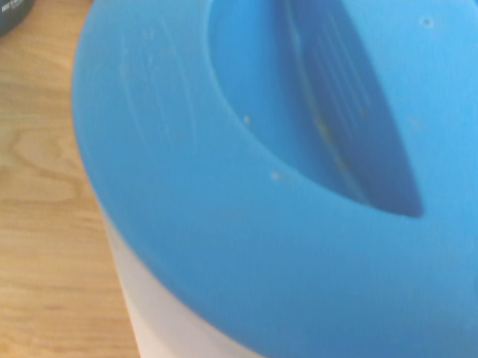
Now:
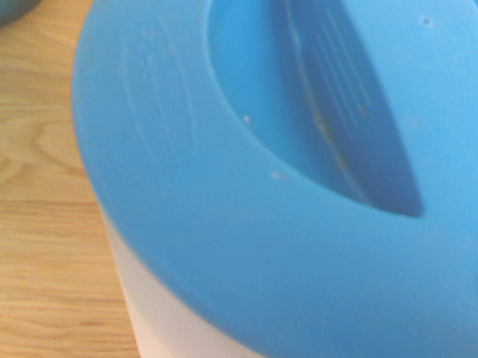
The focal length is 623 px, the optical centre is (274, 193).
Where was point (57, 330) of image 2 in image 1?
[23, 313]
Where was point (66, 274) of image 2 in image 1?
[34, 264]
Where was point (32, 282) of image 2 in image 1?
[4, 271]
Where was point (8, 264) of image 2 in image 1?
out of view
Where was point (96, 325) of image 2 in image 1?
[58, 309]
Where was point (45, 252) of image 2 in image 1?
[17, 245]
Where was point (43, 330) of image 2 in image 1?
[12, 313]
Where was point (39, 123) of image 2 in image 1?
[17, 131]
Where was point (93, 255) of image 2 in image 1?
[59, 248]
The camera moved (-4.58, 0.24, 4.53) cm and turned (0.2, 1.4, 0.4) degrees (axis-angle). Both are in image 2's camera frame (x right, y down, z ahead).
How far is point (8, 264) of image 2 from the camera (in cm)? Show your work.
Same point in image 1: out of view, so can't triangulate
Depth by eye ≈ 35.6 cm
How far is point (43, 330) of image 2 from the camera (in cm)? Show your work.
Same point in image 1: (12, 313)
Lens distortion: small
Corrected for the turn = (12, 313) rotated by (-0.2, -1.4, -0.4) degrees = (-5, 318)
Shift in x = -5 - 43 = -48 px
Pixels from centre = -5 - 274 = -279 px
Depth = (focal length · move right - pixels from centre · move ahead) / shift = (623 · (-4.58) - (-279) · 4.53) / (-48) = (-2853.34 - (-1263.87)) / (-48) = -1589.47 / (-48) = 33.1 cm
